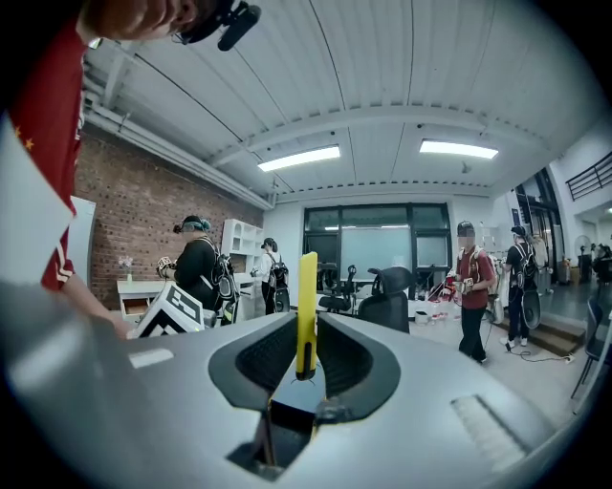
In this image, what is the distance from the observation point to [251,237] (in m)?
3.054

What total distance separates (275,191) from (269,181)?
485 millimetres

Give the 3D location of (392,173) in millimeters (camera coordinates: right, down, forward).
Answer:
(1580, -1304, 2354)

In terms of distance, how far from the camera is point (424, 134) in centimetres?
132.5

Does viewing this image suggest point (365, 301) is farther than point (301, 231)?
No

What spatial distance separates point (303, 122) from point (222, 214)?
219.8 centimetres

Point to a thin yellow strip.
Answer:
(307, 307)

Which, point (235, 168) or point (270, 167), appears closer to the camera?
point (270, 167)

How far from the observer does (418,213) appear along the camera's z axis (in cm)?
281.6

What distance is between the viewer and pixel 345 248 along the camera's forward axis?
10.807 feet

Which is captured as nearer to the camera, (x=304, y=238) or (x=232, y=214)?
(x=232, y=214)

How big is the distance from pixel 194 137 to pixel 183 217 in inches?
49.36

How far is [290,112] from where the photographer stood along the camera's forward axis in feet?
4.394

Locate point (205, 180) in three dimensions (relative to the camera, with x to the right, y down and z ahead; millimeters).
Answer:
(-1874, -1121, 2151)

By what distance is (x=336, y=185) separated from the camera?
307.9 cm

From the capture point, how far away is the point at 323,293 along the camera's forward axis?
10.697 feet

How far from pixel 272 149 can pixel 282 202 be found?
69.74 inches

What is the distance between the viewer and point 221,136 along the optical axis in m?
1.617
